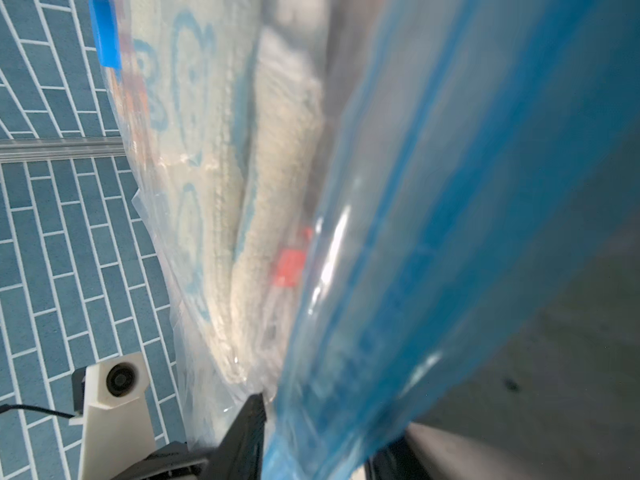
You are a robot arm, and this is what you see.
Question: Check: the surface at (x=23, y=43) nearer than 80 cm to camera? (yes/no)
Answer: Yes.

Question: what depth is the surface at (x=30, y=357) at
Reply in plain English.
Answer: Somewhere near 49.1 cm.

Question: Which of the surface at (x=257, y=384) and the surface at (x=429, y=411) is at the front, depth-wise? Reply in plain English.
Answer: The surface at (x=429, y=411) is nearer the lens.

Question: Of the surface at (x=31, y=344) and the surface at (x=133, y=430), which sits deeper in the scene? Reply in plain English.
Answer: I think the surface at (x=31, y=344).

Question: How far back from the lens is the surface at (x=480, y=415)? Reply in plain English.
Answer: Depth: 6.1 cm.

